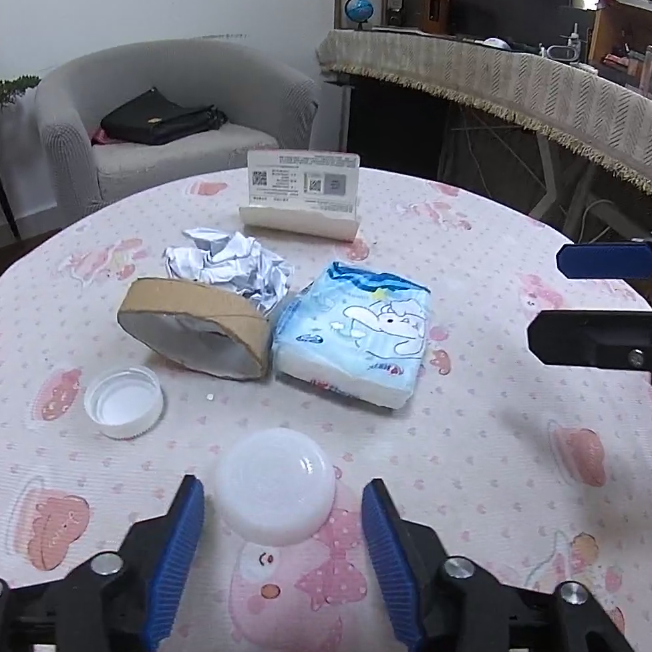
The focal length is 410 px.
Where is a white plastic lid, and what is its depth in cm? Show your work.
Pixel: (273, 490)
Edge pixels: (214, 487), (335, 487)
Apparent size = 335 - 214 = 121 px
Physical size ≈ 4.0 cm
Distance = focal length · physical size / apparent size = 410 · 4.0 / 121 = 13.6 cm
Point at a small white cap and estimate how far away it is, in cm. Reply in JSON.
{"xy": [124, 402], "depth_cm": 15.6}
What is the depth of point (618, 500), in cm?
12.4
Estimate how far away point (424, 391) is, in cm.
16.5
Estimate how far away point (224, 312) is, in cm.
14.7
